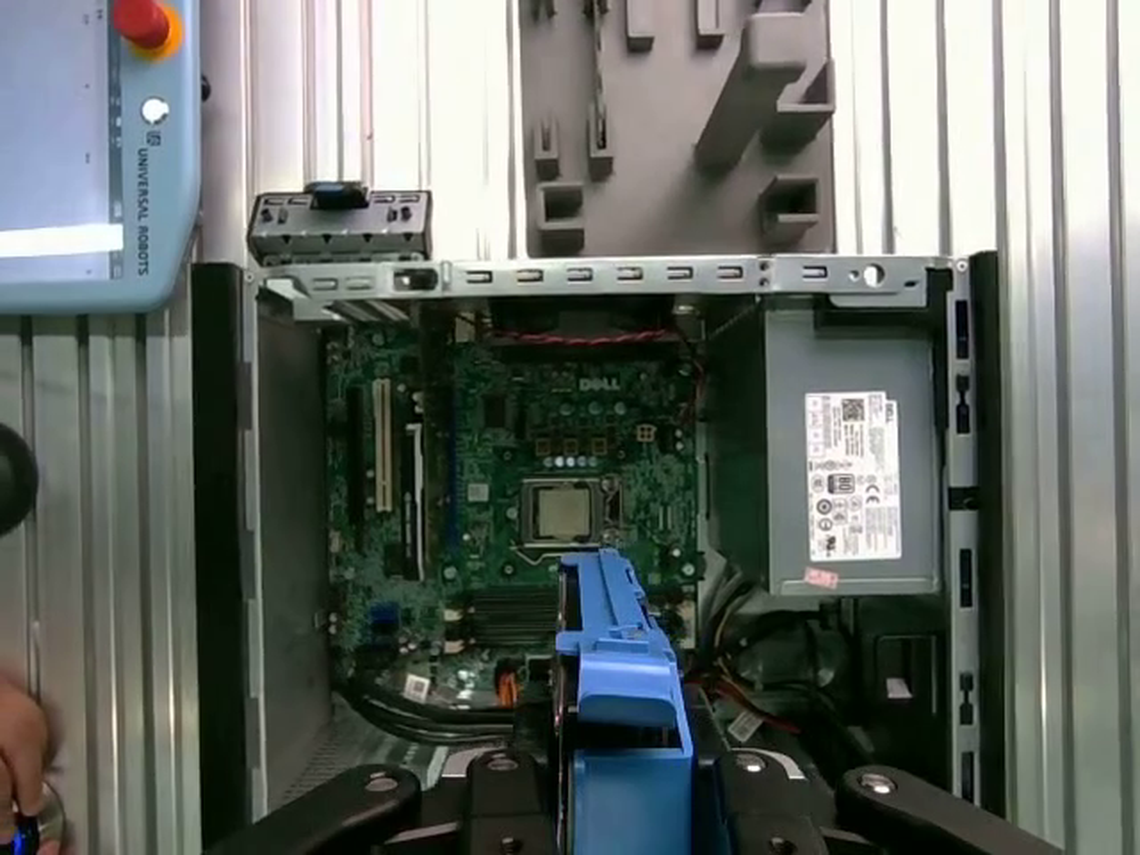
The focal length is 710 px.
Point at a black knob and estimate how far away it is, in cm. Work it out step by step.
Location: (18, 462)
Endpoints: (19, 437), (19, 524)
Span in the image = 524 − 437 = 87 px
Real span ≈ 6.0 cm
Depth = focal length × real span / span in the image = 710 × 6.0 / 87 = 49.0 cm
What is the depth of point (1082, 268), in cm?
48.2
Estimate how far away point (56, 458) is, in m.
0.483
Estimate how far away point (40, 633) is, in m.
0.484
